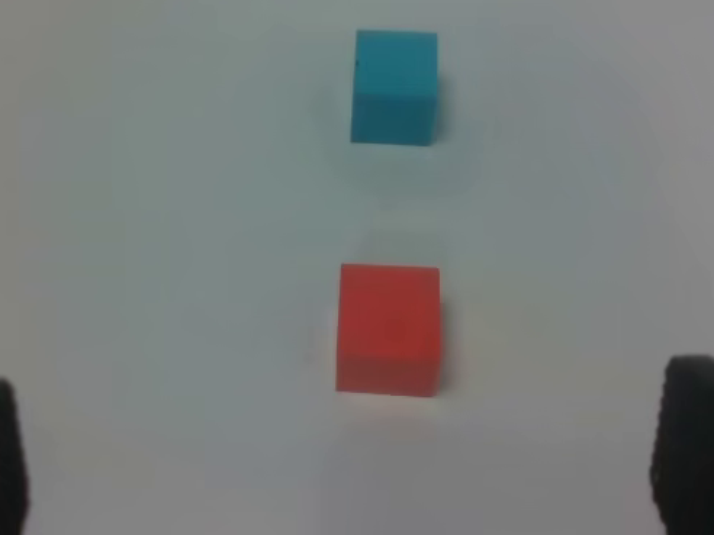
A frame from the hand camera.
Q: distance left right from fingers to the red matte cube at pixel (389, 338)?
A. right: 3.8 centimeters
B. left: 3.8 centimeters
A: A
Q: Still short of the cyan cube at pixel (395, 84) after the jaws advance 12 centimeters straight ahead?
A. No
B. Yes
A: B
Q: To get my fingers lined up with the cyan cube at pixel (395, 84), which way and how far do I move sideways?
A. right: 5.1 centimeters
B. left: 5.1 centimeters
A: A
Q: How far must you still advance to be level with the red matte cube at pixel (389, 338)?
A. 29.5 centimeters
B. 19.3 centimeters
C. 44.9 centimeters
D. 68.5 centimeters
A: B
